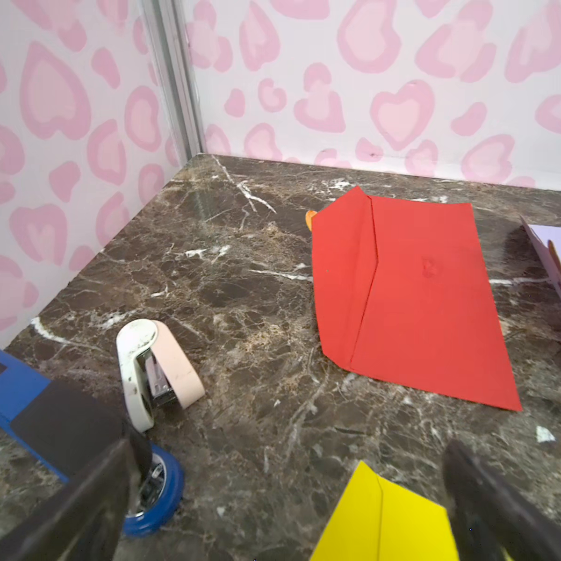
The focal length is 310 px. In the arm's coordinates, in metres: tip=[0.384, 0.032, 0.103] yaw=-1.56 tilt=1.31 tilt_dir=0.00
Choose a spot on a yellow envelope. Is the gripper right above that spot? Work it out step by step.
Yellow envelope: at (385, 524)
Spot straight below the gripper: (282, 533)
Offset right in the picture ≈ 0.051 m
Offset up in the picture ≈ 0.002 m
Picture right, in the arm's axes = (cos(yaw), sin(yaw)) = (cos(-1.56), sin(-1.56)) = (0.011, -1.000)
Picture up, in the arm's axes = (-sin(yaw), cos(yaw)) = (1.000, 0.011)
Move = offset right · picture right + offset up · picture up = 0.051 · (0.011, -1.000) + 0.002 · (1.000, 0.011) = (0.003, -0.051) m
Target = tip + move = (0.384, 0.032) + (0.003, -0.051) = (0.387, -0.019) m
Length of the move = √(0.003² + (-0.051)²) = 0.051 m
Lined up (within 0.02 m)? 0.051 ≥ 0.02, so no
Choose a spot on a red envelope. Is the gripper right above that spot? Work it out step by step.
Red envelope: at (407, 320)
Spot straight below the gripper: (282, 533)
Offset right in the picture ≈ 0.095 m
Offset up in the picture ≈ 0.120 m
Picture right, in the arm's axes = (cos(yaw), sin(yaw)) = (cos(-1.56), sin(-1.56)) = (0.011, -1.000)
Picture up, in the arm's axes = (-sin(yaw), cos(yaw)) = (1.000, 0.011)
Move = offset right · picture right + offset up · picture up = 0.095 · (0.011, -1.000) + 0.120 · (1.000, 0.011) = (0.121, -0.094) m
Target = tip + move = (0.384, 0.032) + (0.121, -0.094) = (0.505, -0.062) m
Length of the move = √(0.121² + (-0.094)²) = 0.153 m
Lined up (within 0.02 m)? 0.153 ≥ 0.02, so no
